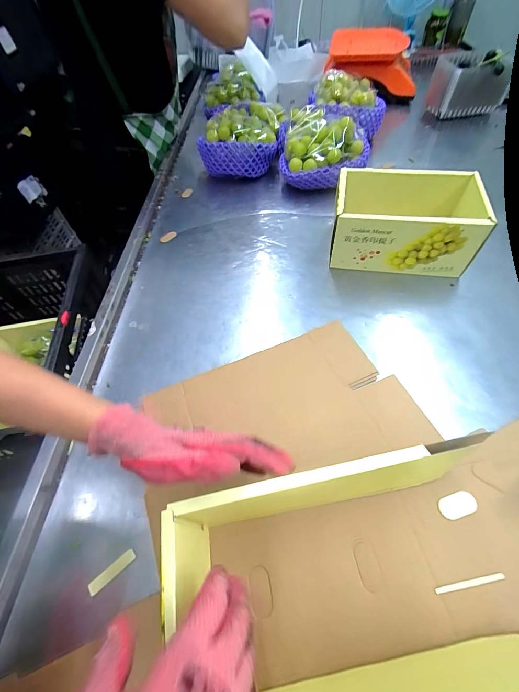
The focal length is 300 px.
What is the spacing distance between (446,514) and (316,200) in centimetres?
61.5

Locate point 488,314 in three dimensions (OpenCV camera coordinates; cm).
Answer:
(35.7, -4.9, 46.2)

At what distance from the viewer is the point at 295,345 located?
1.497 ft

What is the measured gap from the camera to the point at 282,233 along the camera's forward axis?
62.5 cm

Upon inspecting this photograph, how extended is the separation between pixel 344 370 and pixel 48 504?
409mm

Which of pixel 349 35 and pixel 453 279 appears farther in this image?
pixel 349 35

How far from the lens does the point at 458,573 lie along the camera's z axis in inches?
11.15

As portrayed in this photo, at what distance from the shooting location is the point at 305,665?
10.11 inches

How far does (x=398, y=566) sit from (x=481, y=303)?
40.2cm

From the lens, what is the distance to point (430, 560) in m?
0.291

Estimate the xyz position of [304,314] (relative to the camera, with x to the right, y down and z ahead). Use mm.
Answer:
(75, -52, 495)

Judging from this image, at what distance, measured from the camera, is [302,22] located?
123.7 cm

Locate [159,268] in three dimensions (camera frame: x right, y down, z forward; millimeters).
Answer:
(-203, -156, 601)

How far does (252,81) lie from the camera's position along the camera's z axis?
2.718 ft

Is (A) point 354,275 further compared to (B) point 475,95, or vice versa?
(B) point 475,95

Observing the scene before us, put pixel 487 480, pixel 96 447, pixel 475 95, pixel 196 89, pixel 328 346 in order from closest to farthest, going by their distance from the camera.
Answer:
pixel 96 447 → pixel 487 480 → pixel 328 346 → pixel 475 95 → pixel 196 89

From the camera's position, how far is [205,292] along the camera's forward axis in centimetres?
54.4

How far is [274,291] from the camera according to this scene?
534mm

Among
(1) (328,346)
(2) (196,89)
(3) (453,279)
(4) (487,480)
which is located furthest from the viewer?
(2) (196,89)

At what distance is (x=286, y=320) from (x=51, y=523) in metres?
0.405

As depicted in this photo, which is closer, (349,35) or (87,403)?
(87,403)

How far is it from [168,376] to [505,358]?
48.6 centimetres

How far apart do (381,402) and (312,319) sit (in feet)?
0.560
